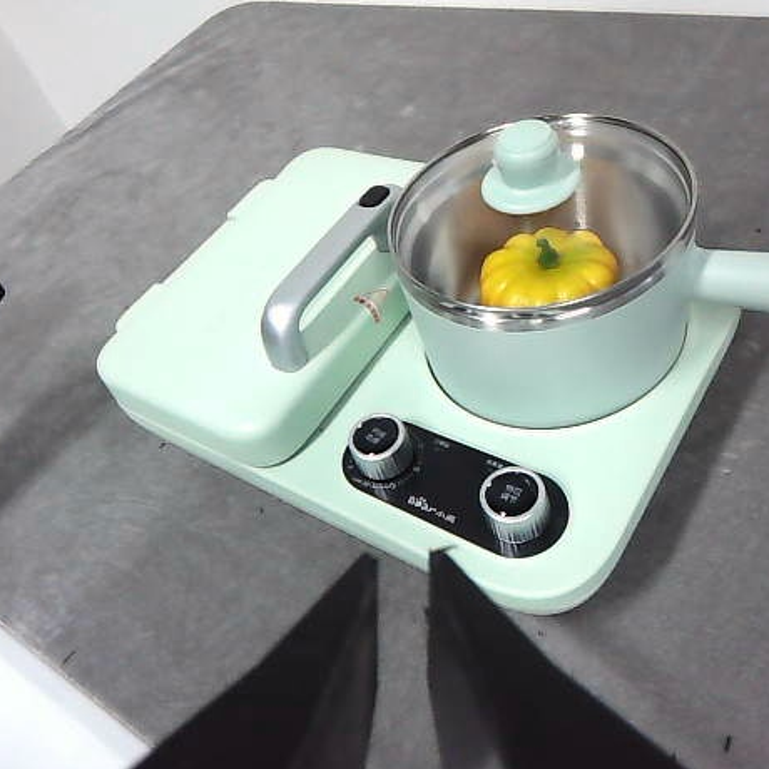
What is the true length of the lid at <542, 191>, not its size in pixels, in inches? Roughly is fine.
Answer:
6
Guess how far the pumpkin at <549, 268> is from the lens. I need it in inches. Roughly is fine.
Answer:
16
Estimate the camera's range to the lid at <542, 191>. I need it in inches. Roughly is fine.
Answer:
14
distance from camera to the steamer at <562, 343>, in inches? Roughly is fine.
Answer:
14
